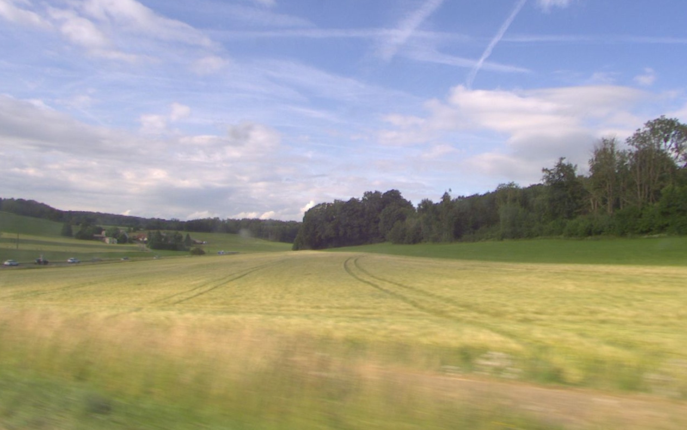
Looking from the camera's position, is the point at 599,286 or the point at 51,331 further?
the point at 599,286

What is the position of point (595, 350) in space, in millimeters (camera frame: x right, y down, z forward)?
(5150, 2648, 10554)

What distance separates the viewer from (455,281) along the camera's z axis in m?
39.0

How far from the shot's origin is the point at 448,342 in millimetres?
12408

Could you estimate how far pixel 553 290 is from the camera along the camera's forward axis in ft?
89.4

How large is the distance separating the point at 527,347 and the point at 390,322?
4834 millimetres

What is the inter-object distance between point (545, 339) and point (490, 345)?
1459mm

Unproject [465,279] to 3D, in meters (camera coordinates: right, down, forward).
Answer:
(9.32, 4.71, 39.98)

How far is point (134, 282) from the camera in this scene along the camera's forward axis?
57.8 m

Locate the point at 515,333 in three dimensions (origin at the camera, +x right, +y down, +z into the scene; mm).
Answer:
(4597, 3019, 13857)

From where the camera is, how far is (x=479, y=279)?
38675 millimetres

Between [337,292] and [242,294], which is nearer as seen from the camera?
[337,292]

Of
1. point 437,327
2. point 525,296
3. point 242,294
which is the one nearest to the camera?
point 437,327

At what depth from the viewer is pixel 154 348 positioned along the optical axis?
785cm

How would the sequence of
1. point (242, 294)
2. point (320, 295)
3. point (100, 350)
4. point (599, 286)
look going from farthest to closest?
point (242, 294)
point (320, 295)
point (599, 286)
point (100, 350)

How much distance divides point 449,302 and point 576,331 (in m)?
12.1

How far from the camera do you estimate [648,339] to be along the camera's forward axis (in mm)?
11653

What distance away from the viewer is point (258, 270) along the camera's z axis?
74039 mm

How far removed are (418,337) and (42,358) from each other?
8203 millimetres

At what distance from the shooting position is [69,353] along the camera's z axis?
24.3 ft

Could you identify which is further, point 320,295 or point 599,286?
point 320,295

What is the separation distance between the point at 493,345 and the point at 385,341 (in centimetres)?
290

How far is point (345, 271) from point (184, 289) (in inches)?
871
